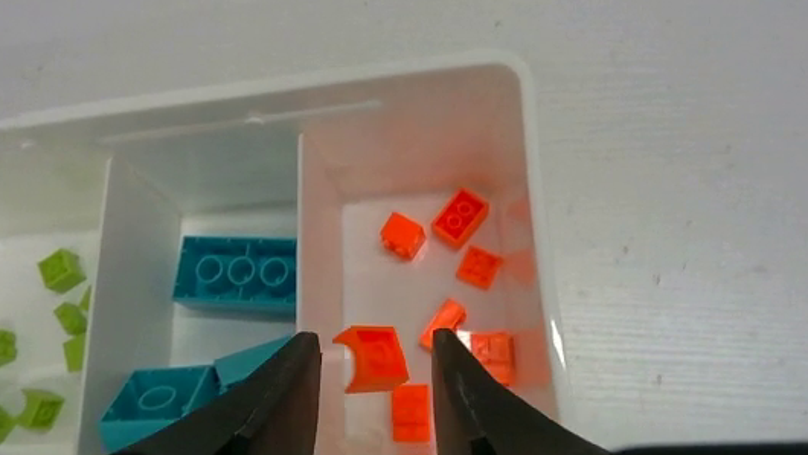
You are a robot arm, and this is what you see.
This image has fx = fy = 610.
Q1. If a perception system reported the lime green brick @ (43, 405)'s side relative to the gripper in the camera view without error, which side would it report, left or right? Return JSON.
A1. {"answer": "left"}

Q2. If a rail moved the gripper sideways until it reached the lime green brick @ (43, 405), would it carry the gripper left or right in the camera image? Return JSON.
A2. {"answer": "left"}

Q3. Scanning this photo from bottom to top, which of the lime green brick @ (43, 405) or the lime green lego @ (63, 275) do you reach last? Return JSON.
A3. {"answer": "the lime green lego"}

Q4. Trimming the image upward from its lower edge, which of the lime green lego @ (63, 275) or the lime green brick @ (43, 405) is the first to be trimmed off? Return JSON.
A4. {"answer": "the lime green brick"}

